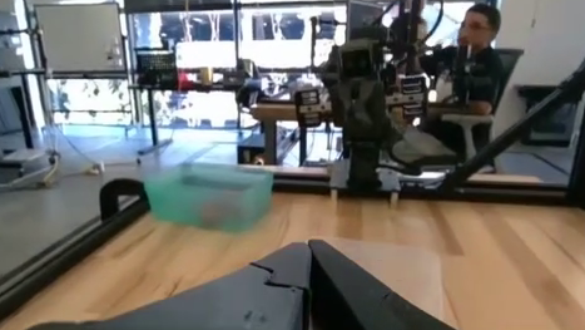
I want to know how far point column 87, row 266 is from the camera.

About 49.3 cm.

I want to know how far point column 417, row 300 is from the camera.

About 43.1 cm.

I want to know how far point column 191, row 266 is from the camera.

About 49.8 cm.

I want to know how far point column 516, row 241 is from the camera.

About 57.9 cm.

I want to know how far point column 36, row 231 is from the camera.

About 264.6 cm.

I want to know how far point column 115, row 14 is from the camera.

About 433.5 cm.

